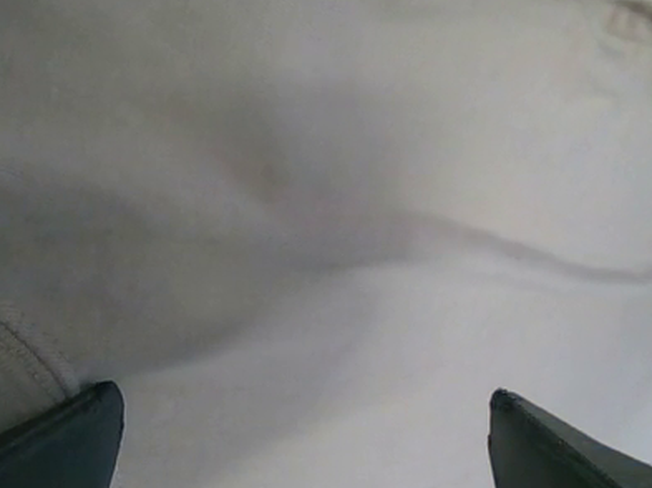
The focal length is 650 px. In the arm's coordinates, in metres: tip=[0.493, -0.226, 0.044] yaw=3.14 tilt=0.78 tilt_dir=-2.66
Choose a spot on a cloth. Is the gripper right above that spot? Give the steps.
Cloth: pixel (316, 183)
Spot straight below the gripper: (234, 351)
Gap right in the picture ≈ 0.025 m
Gap up in the picture ≈ 0.040 m
Picture right, in the arm's axes = (cos(yaw), sin(yaw)) = (cos(3.14), sin(3.14)) = (-1.000, 0.002)
Picture up, in the arm's axes = (-sin(yaw), cos(yaw)) = (-0.002, -1.000)
Move = gap right × picture right + gap up × picture up = 0.025 × (-1.000, 0.002) + 0.040 × (-0.002, -1.000) = (-0.025, -0.040) m
Target = tip + move = (0.493, -0.226) + (-0.025, -0.040) = (0.468, -0.266) m
Length of the move = √((-0.025)² + (-0.040)²) = 0.047 m
Lined up (within 0.02 m)? 0.047 ≥ 0.02, so no
